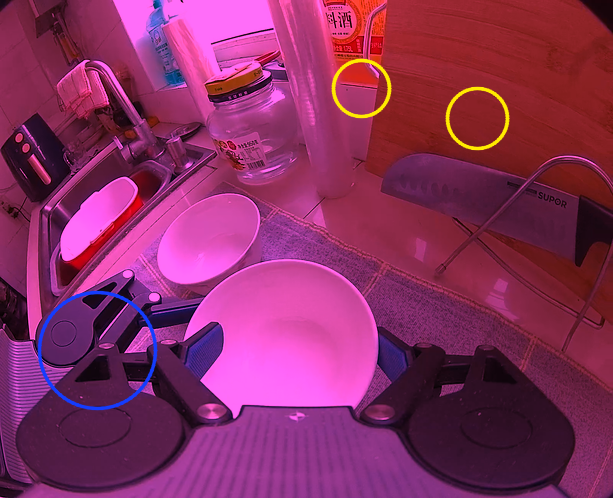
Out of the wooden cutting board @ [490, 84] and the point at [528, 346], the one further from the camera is the point at [528, 346].
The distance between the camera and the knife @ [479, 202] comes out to 17.4 cm.
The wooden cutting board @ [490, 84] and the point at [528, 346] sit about 20.1 cm from each other.
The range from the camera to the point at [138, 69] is 55.0 cm.
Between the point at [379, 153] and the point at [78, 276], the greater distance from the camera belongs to the point at [78, 276].
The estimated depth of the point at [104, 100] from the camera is 44.3 cm.
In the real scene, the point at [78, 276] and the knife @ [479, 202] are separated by 51.5 cm, point to point.
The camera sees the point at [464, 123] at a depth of 16.1 cm.
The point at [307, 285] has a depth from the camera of 15.3 cm.
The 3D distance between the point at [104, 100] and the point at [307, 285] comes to 63.2 cm.
